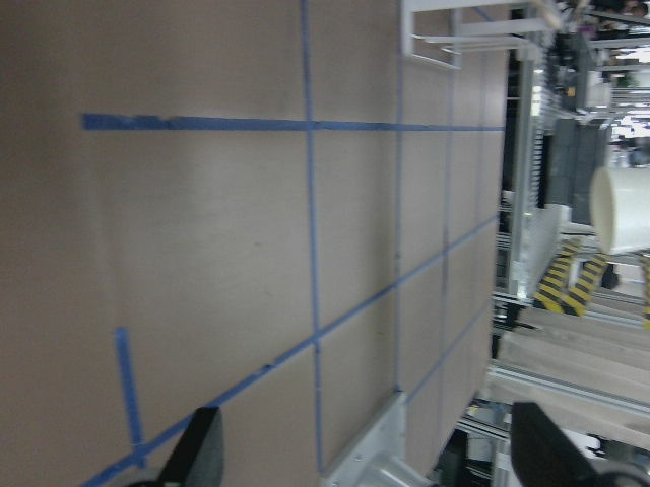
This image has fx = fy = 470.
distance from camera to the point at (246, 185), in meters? Approximately 0.44 meters
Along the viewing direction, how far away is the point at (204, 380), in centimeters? Approximately 43 centimeters
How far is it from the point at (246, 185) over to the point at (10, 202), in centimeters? Approximately 20 centimeters
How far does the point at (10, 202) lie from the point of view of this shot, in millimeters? Approximately 276 millimeters
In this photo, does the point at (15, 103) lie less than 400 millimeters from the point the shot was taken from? Yes
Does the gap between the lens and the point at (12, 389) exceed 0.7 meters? No
